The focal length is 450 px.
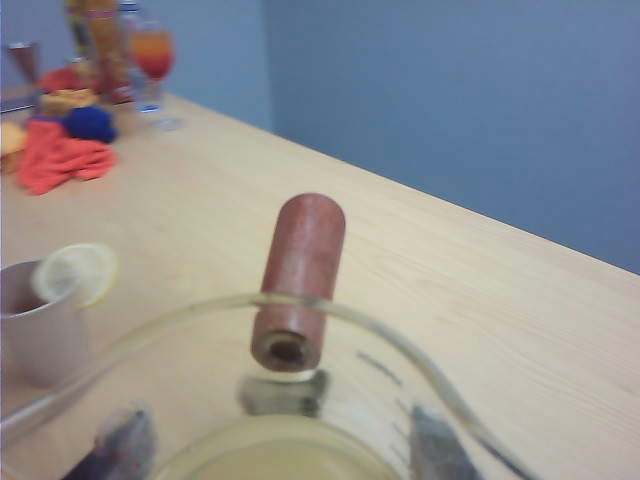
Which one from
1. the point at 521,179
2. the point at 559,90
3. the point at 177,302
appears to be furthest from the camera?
the point at 521,179

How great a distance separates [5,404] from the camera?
1.232 ft

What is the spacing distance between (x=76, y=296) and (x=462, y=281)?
0.388 m

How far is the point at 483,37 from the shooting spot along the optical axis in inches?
60.48

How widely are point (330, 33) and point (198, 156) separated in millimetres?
1488

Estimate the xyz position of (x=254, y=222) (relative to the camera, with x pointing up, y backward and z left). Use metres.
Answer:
(0.022, -0.625, 0.098)

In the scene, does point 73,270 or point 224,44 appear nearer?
point 73,270

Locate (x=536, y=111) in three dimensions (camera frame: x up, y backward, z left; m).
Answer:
(0.419, -1.508, -0.695)

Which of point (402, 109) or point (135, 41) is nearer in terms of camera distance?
point (135, 41)

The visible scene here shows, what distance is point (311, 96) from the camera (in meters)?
2.362

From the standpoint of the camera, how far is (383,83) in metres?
1.949

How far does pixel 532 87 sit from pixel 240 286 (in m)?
1.355

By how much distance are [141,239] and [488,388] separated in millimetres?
443

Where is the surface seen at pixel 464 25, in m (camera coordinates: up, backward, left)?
(0.731, -1.567, -0.476)

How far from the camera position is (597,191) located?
1.470 metres

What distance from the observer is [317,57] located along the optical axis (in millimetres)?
2199

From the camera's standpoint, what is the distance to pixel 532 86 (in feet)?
4.866

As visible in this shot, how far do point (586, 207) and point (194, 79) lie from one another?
1.822 m

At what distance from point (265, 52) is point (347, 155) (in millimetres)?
738

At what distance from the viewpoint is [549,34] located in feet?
4.532

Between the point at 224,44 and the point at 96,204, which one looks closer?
the point at 96,204

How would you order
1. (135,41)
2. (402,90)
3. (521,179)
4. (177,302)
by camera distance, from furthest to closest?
(402,90), (521,179), (135,41), (177,302)

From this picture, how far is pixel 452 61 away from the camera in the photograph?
1.659 meters
